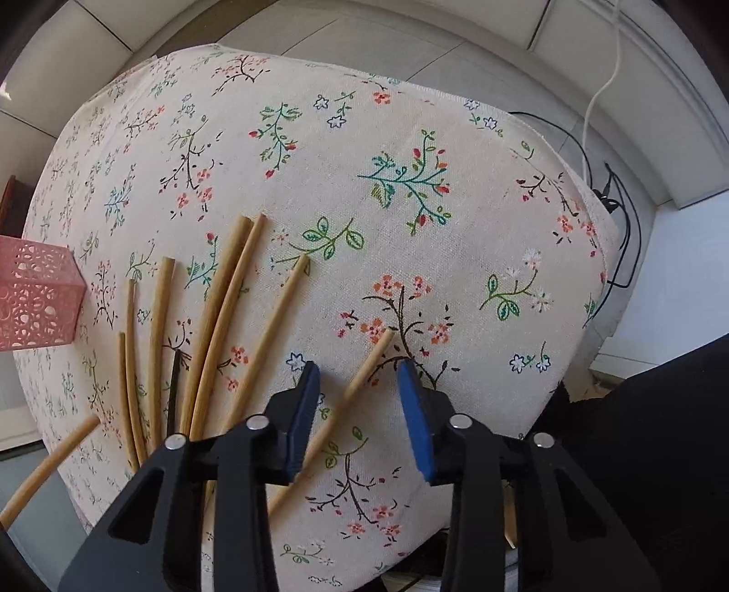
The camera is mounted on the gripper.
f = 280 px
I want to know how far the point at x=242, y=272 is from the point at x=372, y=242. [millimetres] I get 65 millimetres.
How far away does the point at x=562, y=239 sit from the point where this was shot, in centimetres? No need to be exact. Around 11 centimetres.
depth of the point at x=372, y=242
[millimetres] The point at x=372, y=242 sits about 126 millimetres away.
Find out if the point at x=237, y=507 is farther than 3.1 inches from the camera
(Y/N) N
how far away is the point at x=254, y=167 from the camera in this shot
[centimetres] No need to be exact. Close to 13 centimetres.
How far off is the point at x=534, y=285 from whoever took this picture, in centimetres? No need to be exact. Estimated at 12 centimetres.
